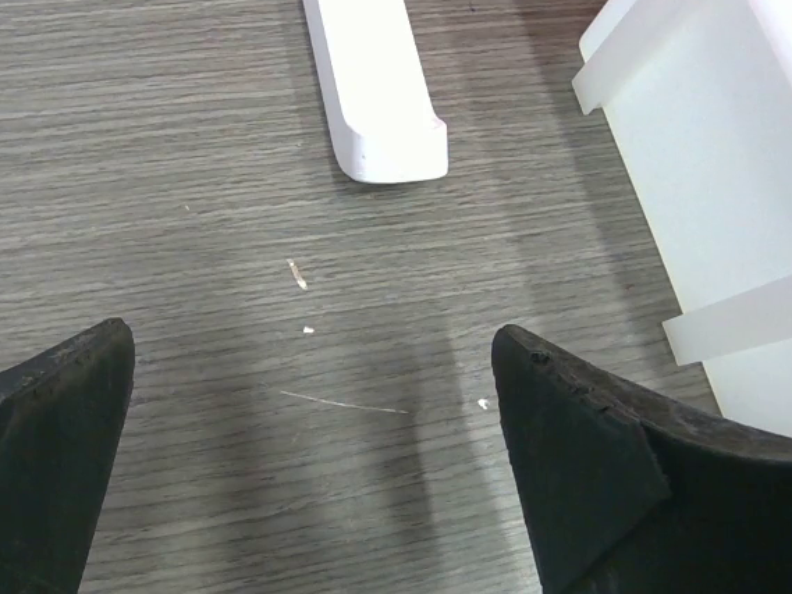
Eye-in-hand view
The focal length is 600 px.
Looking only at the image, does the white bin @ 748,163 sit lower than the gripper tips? No.
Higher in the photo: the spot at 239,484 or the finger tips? The finger tips.
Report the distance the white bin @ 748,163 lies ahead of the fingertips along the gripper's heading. 1.5 inches.
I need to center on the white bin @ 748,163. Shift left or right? Right.
